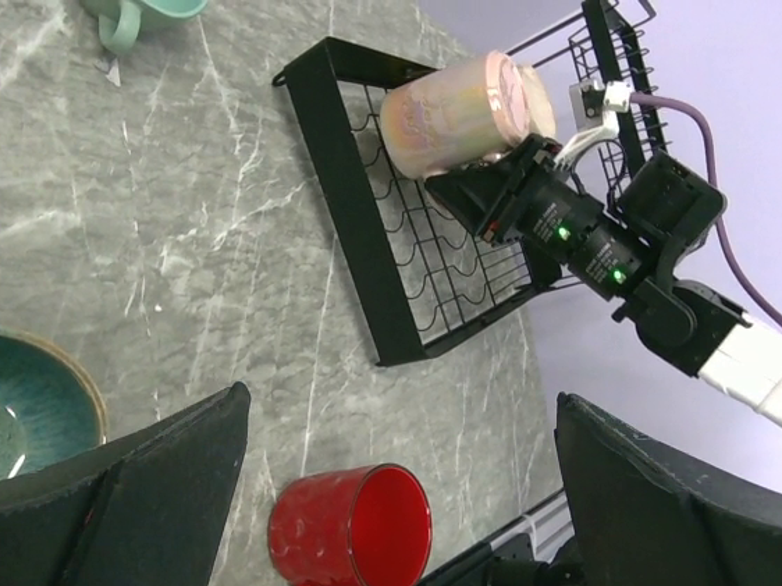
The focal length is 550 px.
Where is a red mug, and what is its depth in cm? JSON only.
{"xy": [366, 553], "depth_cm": 41.0}
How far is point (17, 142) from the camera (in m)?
0.309
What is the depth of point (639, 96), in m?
0.439
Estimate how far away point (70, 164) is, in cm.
33.0
